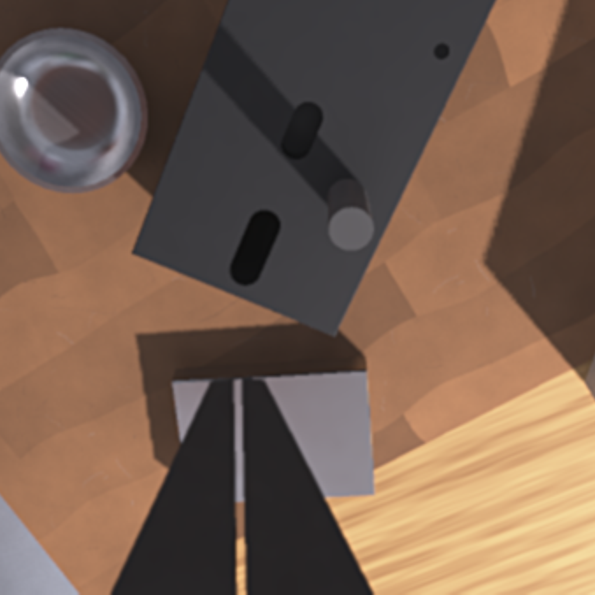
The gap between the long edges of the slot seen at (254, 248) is 1.3 centimetres.
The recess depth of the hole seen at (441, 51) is 0.3 centimetres.
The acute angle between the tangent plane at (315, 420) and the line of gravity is 90°.
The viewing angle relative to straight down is 20°.
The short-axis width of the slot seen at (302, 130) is 1.2 centimetres.
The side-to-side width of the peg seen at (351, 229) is 1.6 centimetres.
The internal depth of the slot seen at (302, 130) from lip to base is 1.2 centimetres.
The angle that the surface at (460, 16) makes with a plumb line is 90°.
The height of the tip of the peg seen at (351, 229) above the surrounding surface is 4.5 centimetres.
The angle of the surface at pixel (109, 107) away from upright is 88°.
